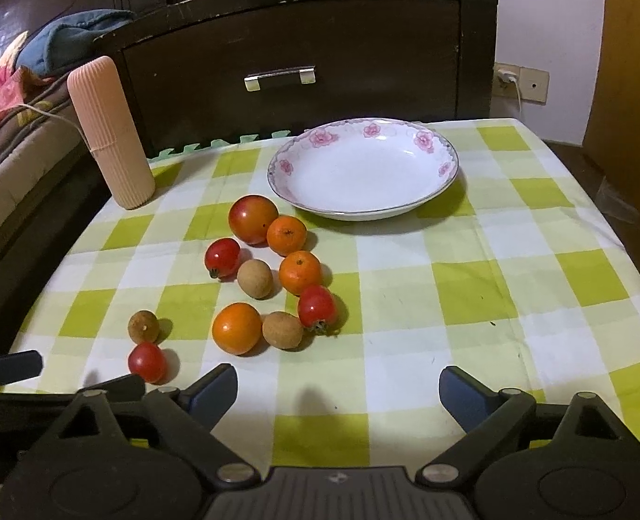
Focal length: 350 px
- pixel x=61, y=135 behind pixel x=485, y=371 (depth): 162 millimeters
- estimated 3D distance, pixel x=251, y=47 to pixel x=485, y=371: 440 millimeters
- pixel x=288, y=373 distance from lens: 216 millimeters
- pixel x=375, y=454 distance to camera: 170 millimeters
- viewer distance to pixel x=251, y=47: 384 millimeters
